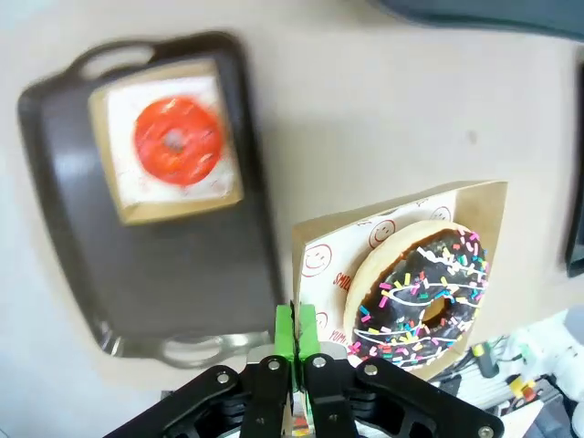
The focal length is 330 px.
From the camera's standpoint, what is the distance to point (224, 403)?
0.288 ft

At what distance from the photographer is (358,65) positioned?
0.32 meters

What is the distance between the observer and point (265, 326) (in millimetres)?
427

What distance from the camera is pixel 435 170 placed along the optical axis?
0.36 meters

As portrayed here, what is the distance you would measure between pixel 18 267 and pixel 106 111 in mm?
302

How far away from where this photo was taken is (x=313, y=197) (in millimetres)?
367

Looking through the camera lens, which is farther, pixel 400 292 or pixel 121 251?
pixel 121 251

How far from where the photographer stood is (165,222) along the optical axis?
1.184 feet

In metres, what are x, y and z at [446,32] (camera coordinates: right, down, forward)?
(0.176, -0.217, 0.303)

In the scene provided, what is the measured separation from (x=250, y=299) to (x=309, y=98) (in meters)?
0.25

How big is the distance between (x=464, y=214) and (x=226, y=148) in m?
0.22

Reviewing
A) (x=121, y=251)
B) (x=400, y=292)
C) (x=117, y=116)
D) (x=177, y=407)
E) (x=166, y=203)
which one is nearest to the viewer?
(x=177, y=407)

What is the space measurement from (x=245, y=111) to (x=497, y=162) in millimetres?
319

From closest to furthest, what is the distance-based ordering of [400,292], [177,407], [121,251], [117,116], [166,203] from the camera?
1. [177,407]
2. [400,292]
3. [117,116]
4. [166,203]
5. [121,251]

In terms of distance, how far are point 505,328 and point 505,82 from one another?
413 mm

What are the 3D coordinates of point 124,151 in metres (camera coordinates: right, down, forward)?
(-0.170, -0.073, 0.303)

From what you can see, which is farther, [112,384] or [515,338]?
[515,338]

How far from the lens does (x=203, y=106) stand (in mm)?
285

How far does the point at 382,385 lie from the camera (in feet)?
0.29

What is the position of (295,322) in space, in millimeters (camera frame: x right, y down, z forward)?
(1, 40, 129)

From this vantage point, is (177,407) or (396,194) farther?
(396,194)

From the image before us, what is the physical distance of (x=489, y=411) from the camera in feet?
2.76

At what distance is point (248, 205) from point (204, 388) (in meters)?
0.28
